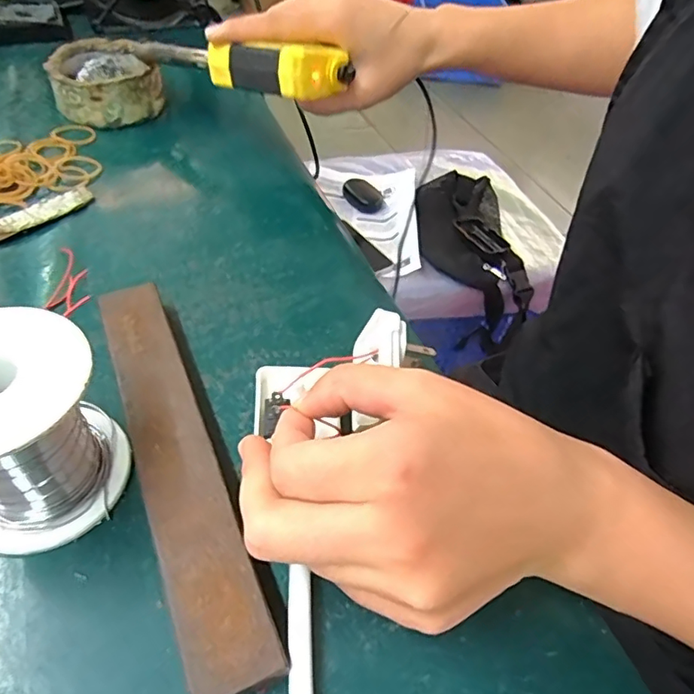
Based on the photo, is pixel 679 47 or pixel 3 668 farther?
pixel 679 47

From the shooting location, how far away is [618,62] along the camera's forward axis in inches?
15.83

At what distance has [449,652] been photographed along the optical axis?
0.621 ft

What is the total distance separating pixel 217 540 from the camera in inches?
7.56

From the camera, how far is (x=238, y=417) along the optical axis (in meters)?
0.248

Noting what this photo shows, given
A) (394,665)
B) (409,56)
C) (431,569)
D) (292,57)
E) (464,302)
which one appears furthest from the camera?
(464,302)

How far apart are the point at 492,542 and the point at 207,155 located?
350 millimetres

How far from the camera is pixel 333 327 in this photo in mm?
290

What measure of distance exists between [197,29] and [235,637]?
0.619m

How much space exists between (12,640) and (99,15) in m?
0.584

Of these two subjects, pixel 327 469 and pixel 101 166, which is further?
pixel 101 166

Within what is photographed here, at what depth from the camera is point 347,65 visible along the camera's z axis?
344mm

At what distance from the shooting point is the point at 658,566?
186 millimetres

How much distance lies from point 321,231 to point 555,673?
0.863ft

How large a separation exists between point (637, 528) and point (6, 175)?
407 millimetres

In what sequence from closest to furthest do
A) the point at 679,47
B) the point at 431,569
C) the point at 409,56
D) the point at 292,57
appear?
the point at 431,569 → the point at 679,47 → the point at 292,57 → the point at 409,56

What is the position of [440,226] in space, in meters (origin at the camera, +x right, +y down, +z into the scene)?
(0.164, -0.212, 0.938)

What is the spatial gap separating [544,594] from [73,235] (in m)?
0.320

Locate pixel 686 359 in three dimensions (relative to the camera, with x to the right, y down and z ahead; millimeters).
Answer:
(124, 5, 196)

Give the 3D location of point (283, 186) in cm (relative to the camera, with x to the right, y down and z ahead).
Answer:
(-4.6, -11.6, 38.8)

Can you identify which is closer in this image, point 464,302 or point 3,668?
point 3,668

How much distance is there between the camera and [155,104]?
435 millimetres

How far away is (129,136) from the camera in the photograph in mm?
425
